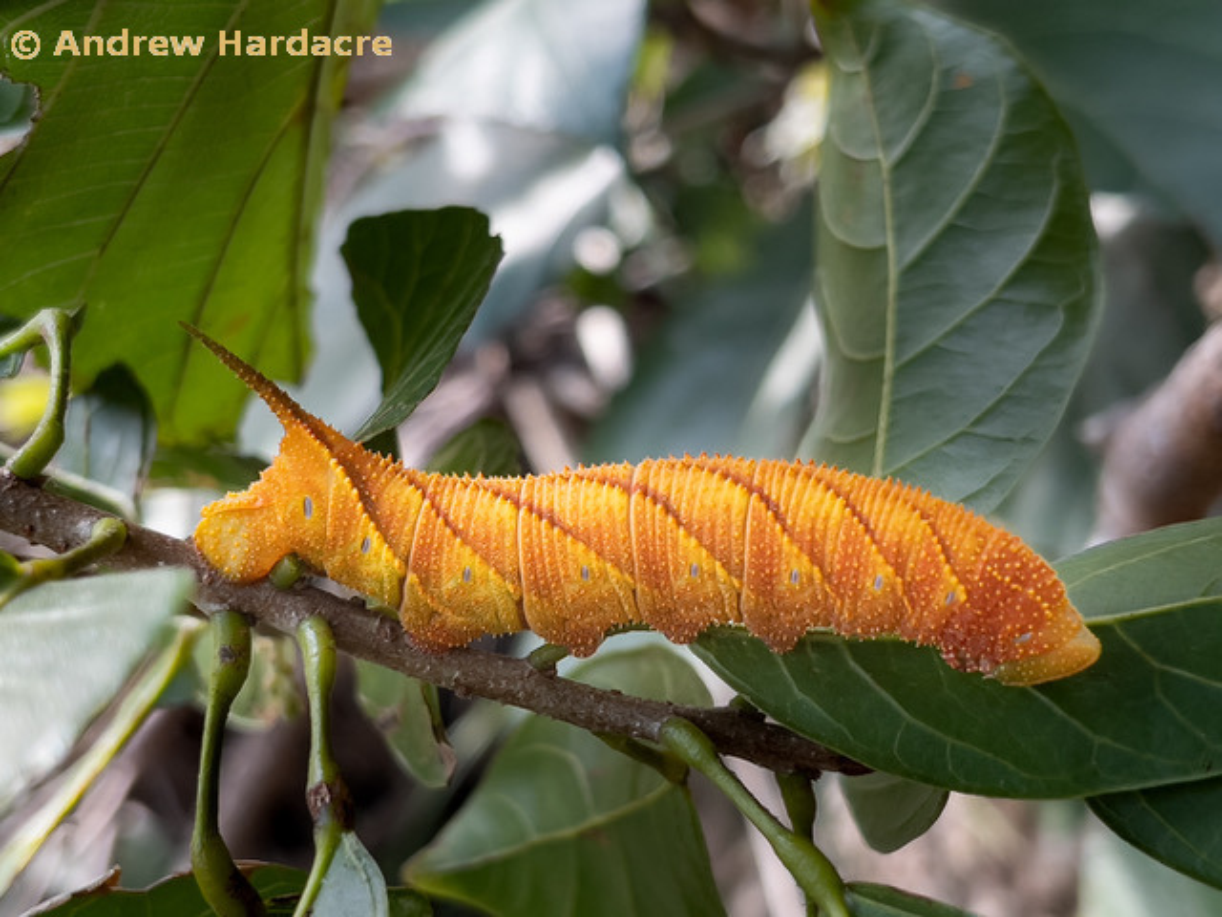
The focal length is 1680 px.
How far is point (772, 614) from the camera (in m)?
0.13
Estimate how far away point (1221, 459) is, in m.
0.17
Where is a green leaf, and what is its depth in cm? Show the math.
Pixel: (417, 297)
Opposite edges: (386, 428), (436, 211)
Span in the image = √((436 - 386)² + (428 - 211)²) = 223 px
Actual span ≈ 1.9 cm
Depth = focal length · actual span / span in the image = 1680 · 1.9 / 223 = 14.3 cm
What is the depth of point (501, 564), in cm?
13.9
